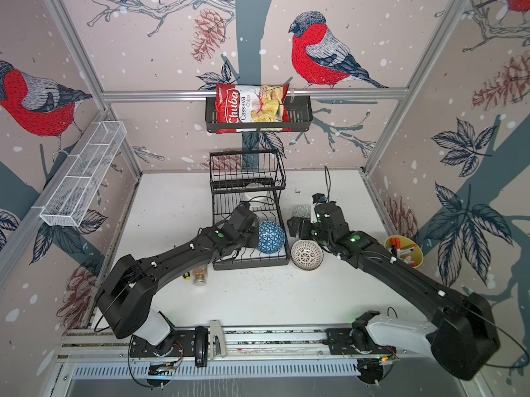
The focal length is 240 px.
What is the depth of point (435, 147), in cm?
81.6
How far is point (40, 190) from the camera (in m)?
0.682
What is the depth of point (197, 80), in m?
0.922
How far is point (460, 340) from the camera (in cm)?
39.3
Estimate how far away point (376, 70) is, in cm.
90.2
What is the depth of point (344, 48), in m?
0.851
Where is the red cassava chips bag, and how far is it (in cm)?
(234, 103), 88.8 cm
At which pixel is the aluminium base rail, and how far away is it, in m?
(211, 353), 0.707 m
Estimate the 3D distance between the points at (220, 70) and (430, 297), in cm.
90.2
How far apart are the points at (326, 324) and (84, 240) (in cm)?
89.1
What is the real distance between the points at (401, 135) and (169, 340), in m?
1.151
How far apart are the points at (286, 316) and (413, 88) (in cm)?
95.7
